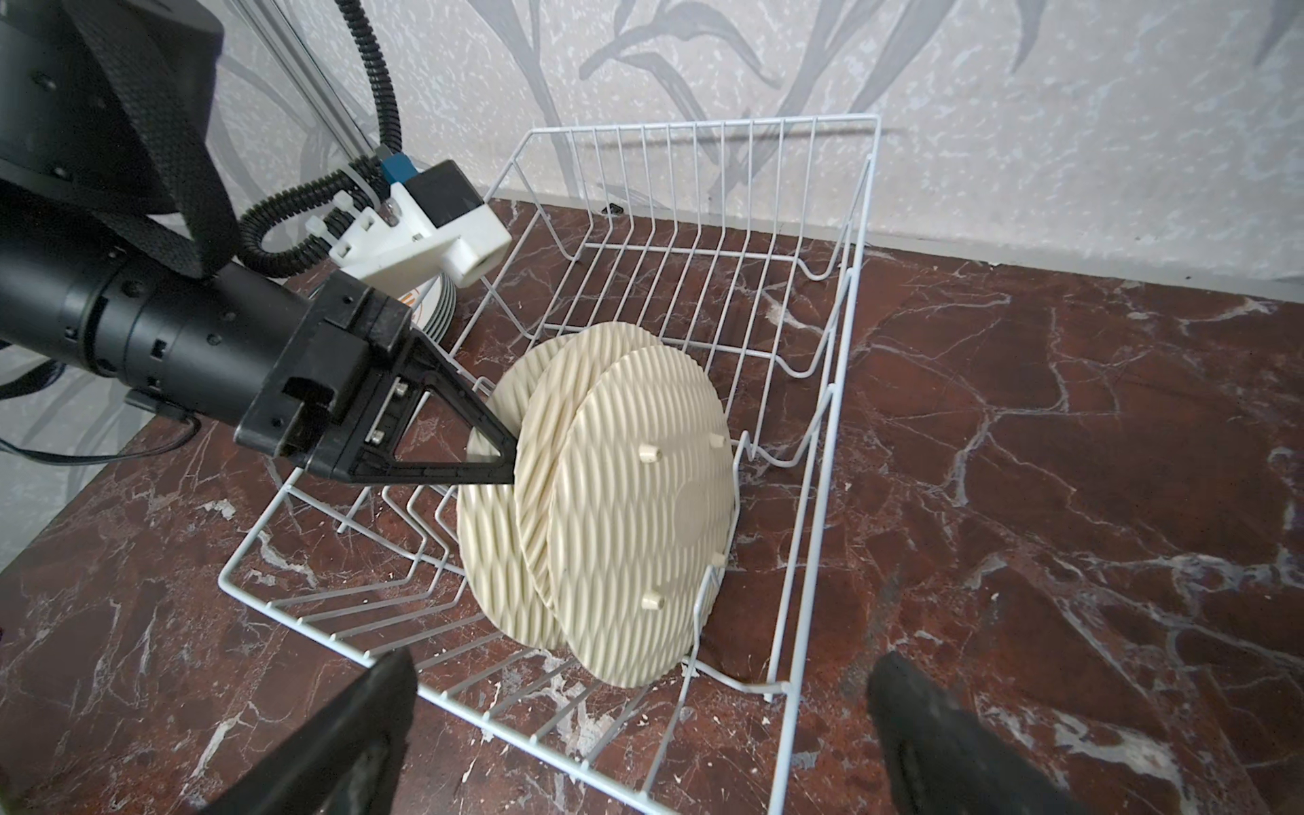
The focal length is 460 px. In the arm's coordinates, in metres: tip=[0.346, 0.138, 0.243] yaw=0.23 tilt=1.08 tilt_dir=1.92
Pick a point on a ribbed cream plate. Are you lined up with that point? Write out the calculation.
Ribbed cream plate: pixel (640, 511)
Spot straight below the gripper: (722, 722)
Offset right in the image ~ -0.024 m
Offset up in the image ~ 0.079 m
Image right, in the arm's axes = (cos(yaw), sin(yaw)) = (cos(0.23), sin(0.23)) = (0.974, 0.228)
Image up, in the arm's axes = (-sin(yaw), cos(yaw)) = (-0.228, 0.974)
Move = offset right * image right + offset up * image up = -0.024 * (0.974, 0.228) + 0.079 * (-0.228, 0.974) = (-0.041, 0.071) m
New position = tip + move = (0.346, 0.138) + (-0.041, 0.071) = (0.305, 0.209) m
Distance to move = sqrt((-0.041)**2 + 0.071**2) = 0.082 m
Lined up (within 0.02 m)? 0.082 >= 0.02, so no
